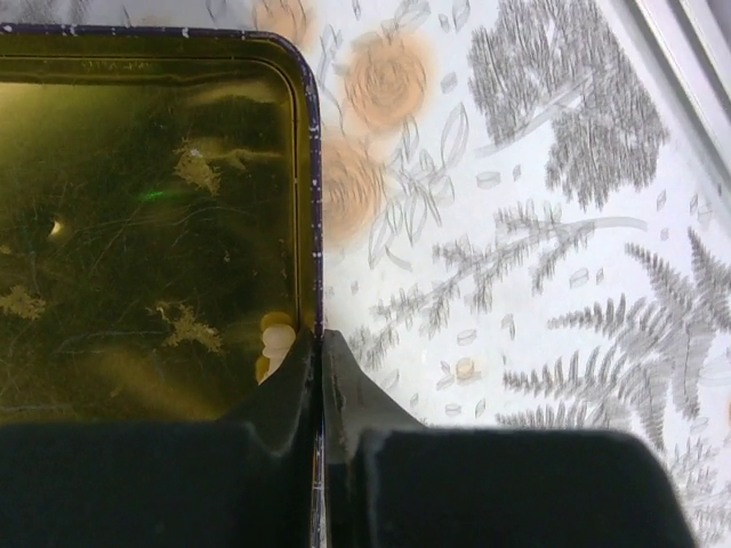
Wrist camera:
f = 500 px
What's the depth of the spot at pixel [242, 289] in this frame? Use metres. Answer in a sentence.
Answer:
The spot at pixel [242, 289] appears at a camera distance of 0.173 metres.
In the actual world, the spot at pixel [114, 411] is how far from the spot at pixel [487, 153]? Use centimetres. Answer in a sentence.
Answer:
Taking depth into account, the spot at pixel [114, 411] and the spot at pixel [487, 153] are 16.8 centimetres apart.
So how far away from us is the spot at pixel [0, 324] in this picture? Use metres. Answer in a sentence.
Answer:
The spot at pixel [0, 324] appears at a camera distance of 0.161 metres.
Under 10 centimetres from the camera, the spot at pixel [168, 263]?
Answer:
no
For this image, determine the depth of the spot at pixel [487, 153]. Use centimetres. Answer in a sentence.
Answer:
Seen from the camera, the spot at pixel [487, 153] lies at a depth of 18.2 centimetres.
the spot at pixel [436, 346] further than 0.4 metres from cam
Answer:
no
